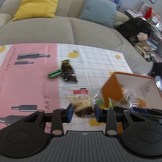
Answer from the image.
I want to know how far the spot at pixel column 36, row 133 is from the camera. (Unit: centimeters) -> 5.4 cm
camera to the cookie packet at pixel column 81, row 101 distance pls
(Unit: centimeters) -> 13.8 cm
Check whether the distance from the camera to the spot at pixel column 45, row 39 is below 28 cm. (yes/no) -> no
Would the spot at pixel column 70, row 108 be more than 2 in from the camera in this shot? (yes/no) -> yes
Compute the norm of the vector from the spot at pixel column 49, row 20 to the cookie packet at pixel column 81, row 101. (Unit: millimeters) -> 821 mm
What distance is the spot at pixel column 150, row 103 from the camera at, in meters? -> 0.396 m
